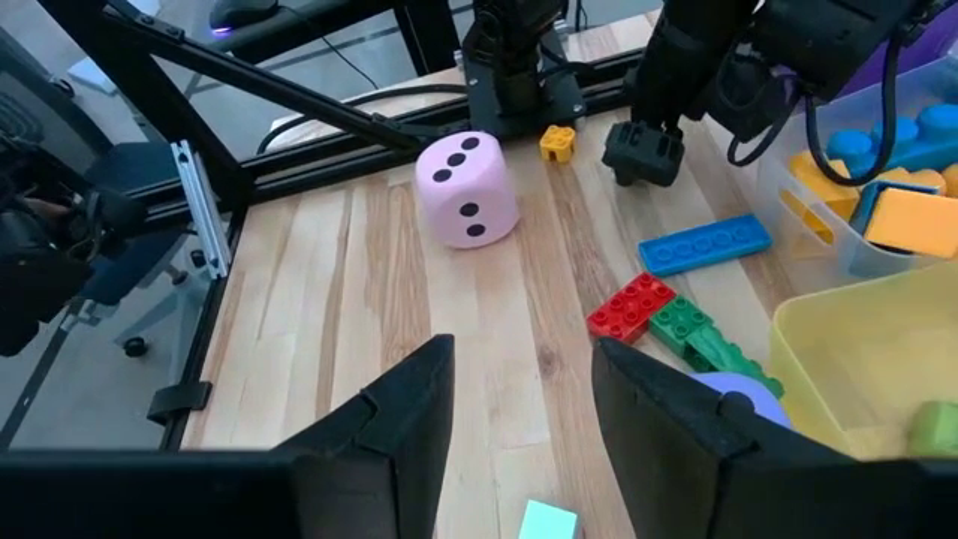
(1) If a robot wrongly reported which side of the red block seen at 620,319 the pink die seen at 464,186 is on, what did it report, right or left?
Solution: right
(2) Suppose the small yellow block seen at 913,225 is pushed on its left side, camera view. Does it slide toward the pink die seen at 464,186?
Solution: no
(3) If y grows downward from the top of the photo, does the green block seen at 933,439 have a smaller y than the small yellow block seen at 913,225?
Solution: no
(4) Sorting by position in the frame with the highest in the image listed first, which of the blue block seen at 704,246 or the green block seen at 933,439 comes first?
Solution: the blue block
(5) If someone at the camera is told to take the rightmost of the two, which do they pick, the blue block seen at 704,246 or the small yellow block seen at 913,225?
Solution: the small yellow block
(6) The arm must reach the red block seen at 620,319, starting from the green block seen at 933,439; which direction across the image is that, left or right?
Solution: left
